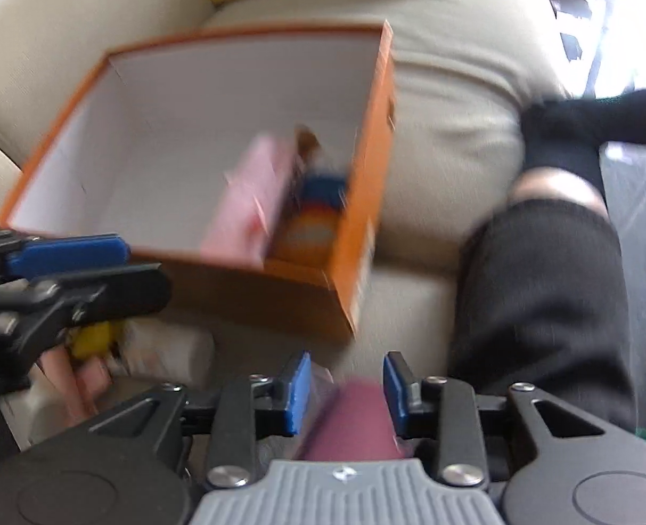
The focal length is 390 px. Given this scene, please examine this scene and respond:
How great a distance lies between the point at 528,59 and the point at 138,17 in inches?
24.55

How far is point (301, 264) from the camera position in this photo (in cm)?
25.6

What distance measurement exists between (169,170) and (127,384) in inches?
8.98

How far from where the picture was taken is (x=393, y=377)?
10.8cm

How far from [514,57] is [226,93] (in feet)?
1.200

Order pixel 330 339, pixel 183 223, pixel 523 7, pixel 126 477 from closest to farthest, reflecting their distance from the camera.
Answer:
pixel 126 477, pixel 330 339, pixel 183 223, pixel 523 7

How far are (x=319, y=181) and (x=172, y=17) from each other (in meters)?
0.589

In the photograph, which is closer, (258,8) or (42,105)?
(42,105)

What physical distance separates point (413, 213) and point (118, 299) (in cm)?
25.5

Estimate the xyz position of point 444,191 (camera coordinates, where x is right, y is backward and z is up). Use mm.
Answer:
(106, -341, 63)

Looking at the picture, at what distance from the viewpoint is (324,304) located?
0.217 meters

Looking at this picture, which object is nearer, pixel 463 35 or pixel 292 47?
pixel 292 47

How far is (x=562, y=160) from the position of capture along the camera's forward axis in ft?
1.007

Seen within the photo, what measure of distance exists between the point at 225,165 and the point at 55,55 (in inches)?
14.77

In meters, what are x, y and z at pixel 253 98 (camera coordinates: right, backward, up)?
(-0.071, -0.383, 0.166)

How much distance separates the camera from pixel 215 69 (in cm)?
35.4

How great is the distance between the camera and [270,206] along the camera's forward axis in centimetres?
25.7

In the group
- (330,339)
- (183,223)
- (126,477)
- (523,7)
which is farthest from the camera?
(523,7)

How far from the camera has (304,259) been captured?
0.837ft

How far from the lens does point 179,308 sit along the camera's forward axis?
32.0 centimetres

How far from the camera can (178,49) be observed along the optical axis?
1.093 feet

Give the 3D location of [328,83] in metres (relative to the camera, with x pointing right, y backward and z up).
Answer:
(0.004, -0.341, 0.162)

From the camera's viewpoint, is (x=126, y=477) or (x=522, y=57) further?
(x=522, y=57)
